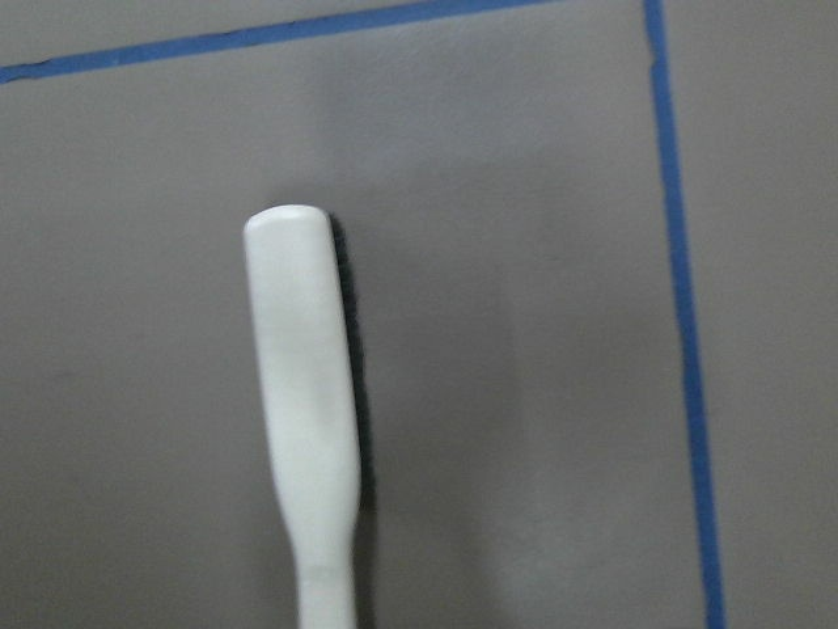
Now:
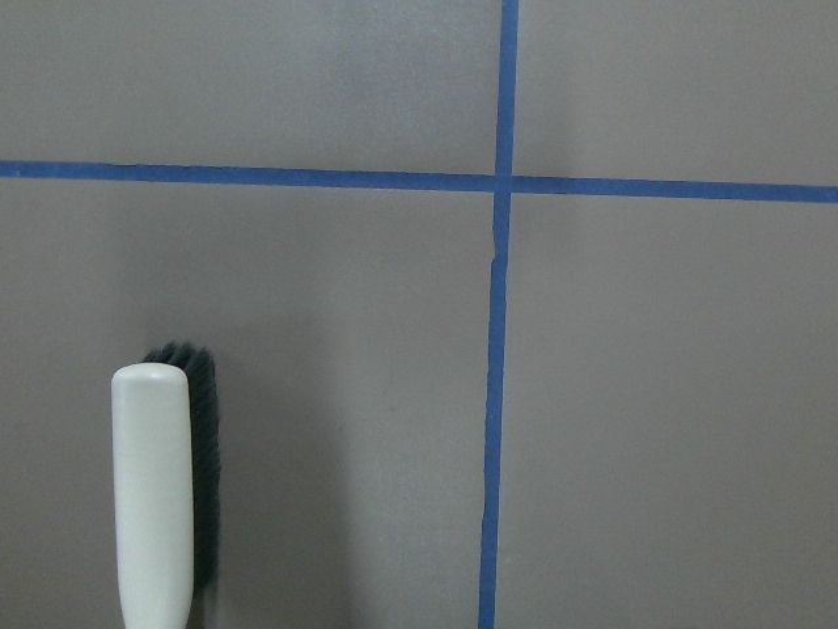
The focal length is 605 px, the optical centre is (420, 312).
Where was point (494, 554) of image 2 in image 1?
[703, 419]
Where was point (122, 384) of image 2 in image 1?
[255, 230]
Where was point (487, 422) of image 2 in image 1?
[672, 259]
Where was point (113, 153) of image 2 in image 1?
[213, 20]
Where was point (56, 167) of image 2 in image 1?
[155, 44]
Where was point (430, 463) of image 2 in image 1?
[609, 316]
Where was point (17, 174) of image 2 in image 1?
[116, 59]
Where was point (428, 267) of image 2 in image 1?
[576, 88]
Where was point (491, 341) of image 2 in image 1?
[663, 162]
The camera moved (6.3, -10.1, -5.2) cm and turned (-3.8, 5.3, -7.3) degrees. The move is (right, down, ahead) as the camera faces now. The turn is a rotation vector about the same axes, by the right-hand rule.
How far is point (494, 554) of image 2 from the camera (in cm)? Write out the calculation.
Match in image 1: (703, 419)
Lens distortion: small
With the camera's turn undone = (703, 419) rotated by (3.8, -5.3, 7.3) degrees = (623, 405)
Disparity in y = 405 - 554 = -149 px
Pixels from centre = 405 - 312 = 93 px
Depth = (focal length · move down - pixels from centre · move ahead) / disparity = (605 · (-10.1) - 93 · (-5.2)) / (-149) = (-6110.5 - (-483.6)) / (-149) = -5626.9 / (-149) = 37.8 cm
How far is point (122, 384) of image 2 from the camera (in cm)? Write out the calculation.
Match in image 1: (255, 230)
Lens distortion: small
With the camera's turn undone = (255, 230) rotated by (3.8, -5.3, 7.3) degrees = (206, 161)
Disparity in y = 161 - 384 = -223 px
Pixels from centre = 161 - 312 = -151 px
Depth = (focal length · move down - pixels from centre · move ahead) / disparity = (605 · (-10.1) - (-151) · (-5.2)) / (-223) = (-6110.5 - 785.2) / (-223) = -6895.7 / (-223) = 30.9 cm
